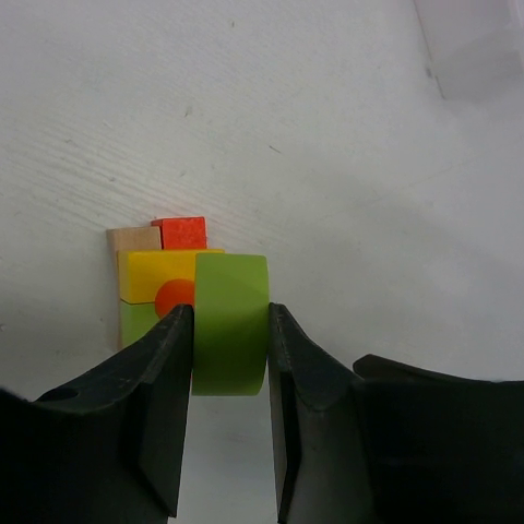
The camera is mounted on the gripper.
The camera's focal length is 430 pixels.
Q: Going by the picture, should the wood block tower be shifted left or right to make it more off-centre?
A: left
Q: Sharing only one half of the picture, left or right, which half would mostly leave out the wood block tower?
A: right
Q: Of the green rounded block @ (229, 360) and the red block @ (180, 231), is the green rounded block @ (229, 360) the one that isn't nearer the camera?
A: no
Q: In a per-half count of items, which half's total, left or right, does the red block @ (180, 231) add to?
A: left
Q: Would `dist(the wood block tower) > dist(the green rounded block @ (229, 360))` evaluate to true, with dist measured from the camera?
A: yes
